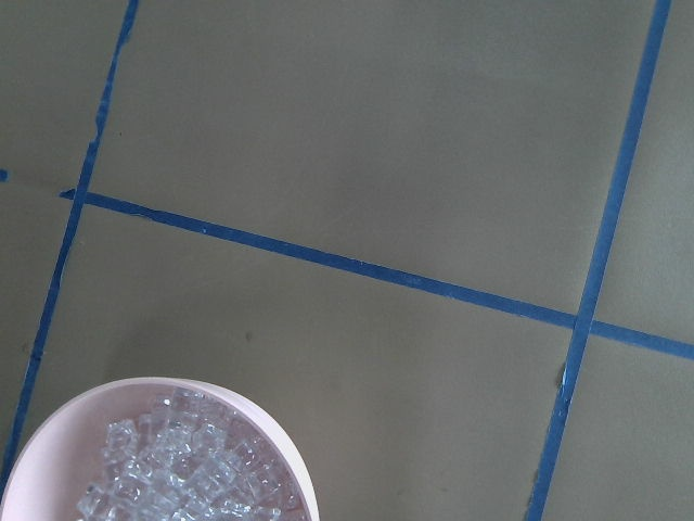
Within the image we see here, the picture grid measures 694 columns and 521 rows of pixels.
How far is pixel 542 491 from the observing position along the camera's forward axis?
35.2 cm

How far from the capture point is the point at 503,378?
0.359m

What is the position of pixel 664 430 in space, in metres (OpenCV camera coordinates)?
(0.217, 0.118, 0.343)

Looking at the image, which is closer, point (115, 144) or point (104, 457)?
point (104, 457)

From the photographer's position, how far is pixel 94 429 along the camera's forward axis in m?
0.348

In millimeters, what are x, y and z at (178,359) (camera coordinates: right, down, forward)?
(-134, 79, 395)

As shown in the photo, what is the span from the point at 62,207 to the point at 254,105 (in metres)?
0.182

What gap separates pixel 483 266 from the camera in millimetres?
366

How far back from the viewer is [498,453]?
1.171ft

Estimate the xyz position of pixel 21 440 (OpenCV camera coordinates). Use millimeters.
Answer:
(-269, 149, 411)

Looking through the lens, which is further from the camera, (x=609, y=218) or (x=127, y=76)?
(x=127, y=76)

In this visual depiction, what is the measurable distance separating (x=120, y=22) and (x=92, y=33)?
0.088ft

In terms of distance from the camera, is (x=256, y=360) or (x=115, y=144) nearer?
(x=256, y=360)

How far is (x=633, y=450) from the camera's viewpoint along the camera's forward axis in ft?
1.132

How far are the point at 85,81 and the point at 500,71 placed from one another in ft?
1.108

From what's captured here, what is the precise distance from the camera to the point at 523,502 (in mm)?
353

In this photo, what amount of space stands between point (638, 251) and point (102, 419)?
39.2 centimetres

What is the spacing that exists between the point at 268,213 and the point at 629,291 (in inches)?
10.59

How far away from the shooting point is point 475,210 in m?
0.369

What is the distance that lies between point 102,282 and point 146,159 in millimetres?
107

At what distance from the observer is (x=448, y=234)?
1.216ft
